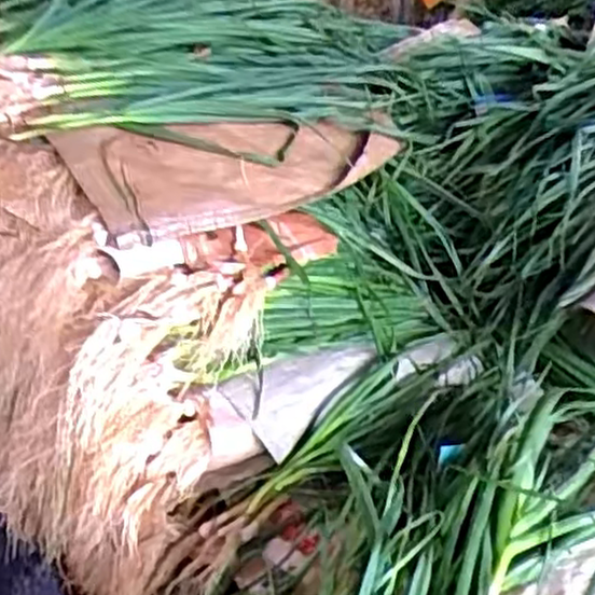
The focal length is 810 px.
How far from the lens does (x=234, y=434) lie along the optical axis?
822 mm

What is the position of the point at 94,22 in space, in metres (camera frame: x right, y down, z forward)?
(-0.262, -0.355, 1.056)

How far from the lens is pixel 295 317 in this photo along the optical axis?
3.117 ft

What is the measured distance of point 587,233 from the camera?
3.464 feet

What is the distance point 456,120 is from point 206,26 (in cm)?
38.4

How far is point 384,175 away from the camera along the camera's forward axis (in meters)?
1.12

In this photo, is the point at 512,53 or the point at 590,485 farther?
the point at 512,53

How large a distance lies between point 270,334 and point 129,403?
0.649 feet

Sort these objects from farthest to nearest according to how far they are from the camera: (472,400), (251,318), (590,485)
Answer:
(472,400) > (251,318) > (590,485)

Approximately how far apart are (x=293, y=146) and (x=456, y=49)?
361mm

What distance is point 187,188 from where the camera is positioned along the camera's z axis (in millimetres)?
951

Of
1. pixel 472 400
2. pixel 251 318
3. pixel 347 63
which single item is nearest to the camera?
pixel 251 318

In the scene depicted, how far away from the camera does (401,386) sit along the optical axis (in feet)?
3.12

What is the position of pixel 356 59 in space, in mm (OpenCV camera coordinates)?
(86, -348, 1194)

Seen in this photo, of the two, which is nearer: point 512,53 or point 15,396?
point 15,396

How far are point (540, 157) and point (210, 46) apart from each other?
47.1 cm

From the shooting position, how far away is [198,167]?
97.2 centimetres

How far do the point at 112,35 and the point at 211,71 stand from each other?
0.14 metres

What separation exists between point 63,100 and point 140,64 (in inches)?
4.84

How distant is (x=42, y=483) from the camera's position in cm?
86.5

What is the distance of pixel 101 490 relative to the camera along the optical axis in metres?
0.79

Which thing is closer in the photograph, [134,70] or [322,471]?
[322,471]

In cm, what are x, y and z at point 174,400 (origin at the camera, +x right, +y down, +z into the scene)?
(-12.4, 10.4, 81.9)
